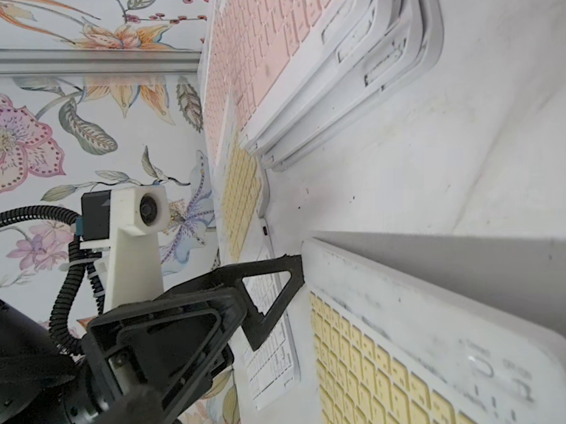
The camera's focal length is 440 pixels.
Depth of pixel column 98, row 410 from the viewer in centimeters? Reply in plain English.
Depth: 30.6 centimeters.
Depth to pixel column 12, row 264, please. Give it in centimeters. Reply in plain English.
Pixel column 12, row 264 sits about 78.3 centimeters away.
Pixel column 170, row 2 to pixel column 98, row 410, how far in centimeters? Reply in plain English.
I get 54.7 centimeters.
How far does pixel column 170, row 2 lie from the point of view of this shot in centimeters? Reply in plain English.
Pixel column 170, row 2 sits about 67.0 centimeters away.
Camera-to-pixel column 537, row 395 range in centimeters? Reply in plain English.
About 9.8 centimeters.
depth check: pixel column 425, row 70 vs pixel column 114, row 30, which is farther
Reply in plain English.
Pixel column 114, row 30 is farther.
How far is pixel column 270, row 91 from where the picture was taken in centimeters? Reply in plain English.
The depth is 27.5 centimeters.
